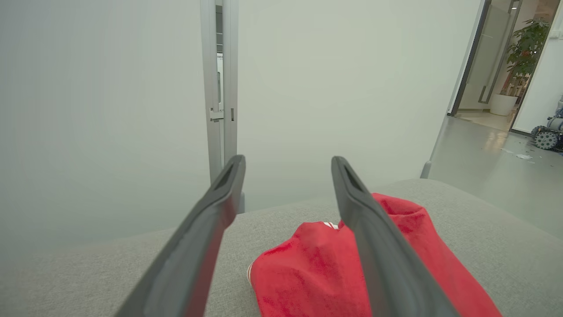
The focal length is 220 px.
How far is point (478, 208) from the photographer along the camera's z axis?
46.2 centimetres

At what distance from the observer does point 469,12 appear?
2.595 ft

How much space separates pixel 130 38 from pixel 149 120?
0.178 meters

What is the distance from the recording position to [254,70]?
56.7 cm

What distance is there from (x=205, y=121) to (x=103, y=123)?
221 millimetres

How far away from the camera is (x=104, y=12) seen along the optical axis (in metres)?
0.404

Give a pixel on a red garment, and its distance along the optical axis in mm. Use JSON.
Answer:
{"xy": [323, 270], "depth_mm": 189}

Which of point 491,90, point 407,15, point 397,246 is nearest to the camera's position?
point 397,246

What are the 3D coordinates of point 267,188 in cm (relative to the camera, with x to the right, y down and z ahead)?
(-4.5, 12.4, 72.3)

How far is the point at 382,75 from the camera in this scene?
2.419ft

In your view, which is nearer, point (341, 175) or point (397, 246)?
point (397, 246)

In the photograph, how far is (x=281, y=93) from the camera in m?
0.618

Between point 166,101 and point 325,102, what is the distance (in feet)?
1.486

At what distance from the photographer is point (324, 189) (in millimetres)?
828

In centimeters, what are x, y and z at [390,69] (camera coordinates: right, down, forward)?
(38.0, -28.6, 74.3)

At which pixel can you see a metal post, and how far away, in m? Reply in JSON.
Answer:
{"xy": [231, 88], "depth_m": 0.559}

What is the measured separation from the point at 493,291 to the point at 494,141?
12.238 feet

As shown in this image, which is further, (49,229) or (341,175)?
(49,229)

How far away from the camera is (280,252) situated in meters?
0.238
